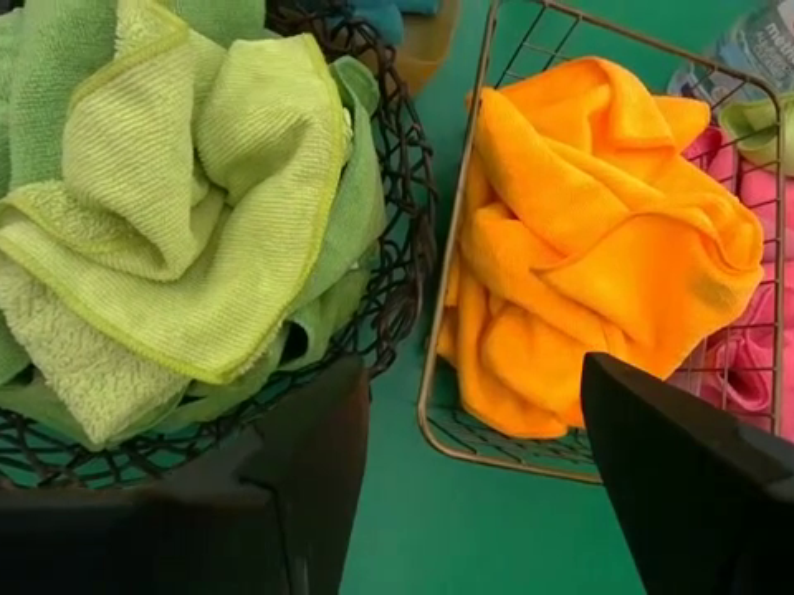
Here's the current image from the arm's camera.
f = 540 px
How far are you from the round basket near (391, 298)? Measure from the fingertips.
[A] 13.7 cm [B] 51.0 cm [C] 21.2 cm [D] 32.9 cm
Answer: C
How far is the orange basket near (467, 428) displaced vertically from the end effector's aim, in the end effector frame?
[A] 17.3 cm down [B] 17.3 cm up
Answer: A
In the approach direction, what's the distance between the fingertips and the orange basket near (467, 428)?
[A] 5.3 cm [B] 8.7 cm [C] 23.8 cm [D] 14.4 cm
Answer: C
